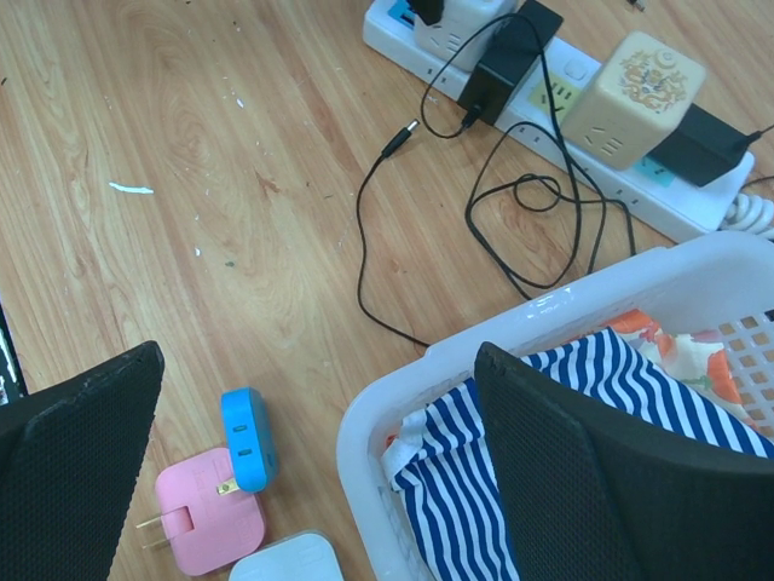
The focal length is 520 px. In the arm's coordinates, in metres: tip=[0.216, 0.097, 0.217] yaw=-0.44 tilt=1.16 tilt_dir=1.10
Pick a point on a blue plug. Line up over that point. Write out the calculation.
Blue plug: pixel (244, 412)
Spot straight below the gripper: (304, 407)
Error right in the image ≈ -0.033 m
Error up in the image ≈ -0.008 m
Image right, in the arm's axes = (cos(yaw), sin(yaw)) = (cos(-0.44), sin(-0.44)) = (0.905, -0.426)
Image up, in the arm's axes = (-sin(yaw), cos(yaw)) = (0.426, 0.905)
Move = error right × image right + error up × image up = -0.033 × (0.905, -0.426) + (-0.008) × (0.426, 0.905) = (-0.033, 0.007) m
New position = tip + move = (0.216, 0.097) + (-0.033, 0.007) = (0.183, 0.104) m
Distance to move = √((-0.033)² + 0.007²) = 0.034 m
Lined up to begin with (within 0.02 m)? 0.034 ≥ 0.02, so no
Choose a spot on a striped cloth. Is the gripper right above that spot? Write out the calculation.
Striped cloth: pixel (437, 460)
Spot straight below the gripper: (304, 407)
Error right in the image ≈ 0.069 m
Error up in the image ≈ -0.032 m
Image right, in the arm's axes = (cos(yaw), sin(yaw)) = (cos(-0.44), sin(-0.44)) = (0.905, -0.426)
Image up, in the arm's axes = (-sin(yaw), cos(yaw)) = (0.426, 0.905)
Move = error right × image right + error up × image up = 0.069 × (0.905, -0.426) + (-0.032) × (0.426, 0.905) = (0.049, -0.058) m
New position = tip + move = (0.216, 0.097) + (0.049, -0.058) = (0.265, 0.039) m
Distance to move = √(0.049² + (-0.058)²) = 0.076 m
Lined up (within 0.02 m)? 0.076 ≥ 0.02, so no
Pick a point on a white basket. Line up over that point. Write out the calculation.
White basket: pixel (706, 285)
Spot straight below the gripper: (304, 407)
Error right in the image ≈ 0.223 m
Error up in the image ≈ 0.062 m
Image right, in the arm's axes = (cos(yaw), sin(yaw)) = (cos(-0.44), sin(-0.44)) = (0.905, -0.426)
Image up, in the arm's axes = (-sin(yaw), cos(yaw)) = (0.426, 0.905)
Move = error right × image right + error up × image up = 0.223 × (0.905, -0.426) + 0.062 × (0.426, 0.905) = (0.228, -0.039) m
New position = tip + move = (0.216, 0.097) + (0.228, -0.039) = (0.444, 0.058) m
Distance to move = √(0.228² + (-0.039)²) = 0.231 m
Lined up to begin with (within 0.02 m)? 0.231 ≥ 0.02, so no
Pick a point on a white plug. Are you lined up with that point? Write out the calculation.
White plug: pixel (439, 36)
Spot straight below the gripper: (304, 407)
Error right in the image ≈ 0.089 m
Error up in the image ≈ 0.252 m
Image right, in the arm's axes = (cos(yaw), sin(yaw)) = (cos(-0.44), sin(-0.44)) = (0.905, -0.426)
Image up, in the arm's axes = (-sin(yaw), cos(yaw)) = (0.426, 0.905)
Move = error right × image right + error up × image up = 0.089 × (0.905, -0.426) + 0.252 × (0.426, 0.905) = (0.188, 0.190) m
New position = tip + move = (0.216, 0.097) + (0.188, 0.190) = (0.404, 0.287) m
Distance to move = √(0.188² + 0.190²) = 0.267 m
Lined up (within 0.02 m)? 0.267 ≥ 0.02, so no
